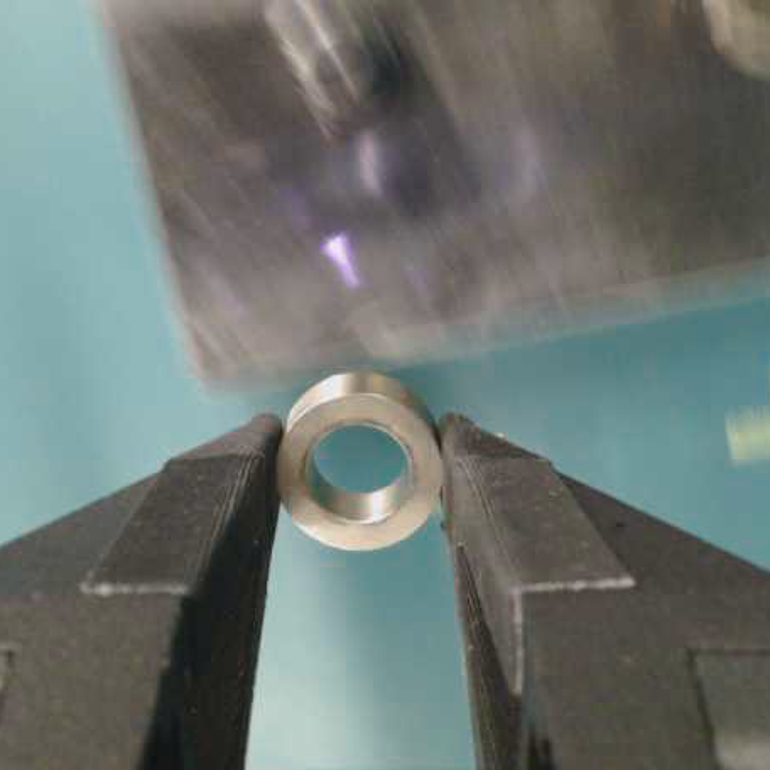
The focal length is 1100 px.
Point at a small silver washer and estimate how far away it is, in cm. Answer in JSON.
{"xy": [357, 522], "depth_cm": 15.9}
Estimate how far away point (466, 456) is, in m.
0.130
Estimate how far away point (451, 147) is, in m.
0.201
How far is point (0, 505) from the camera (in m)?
0.255
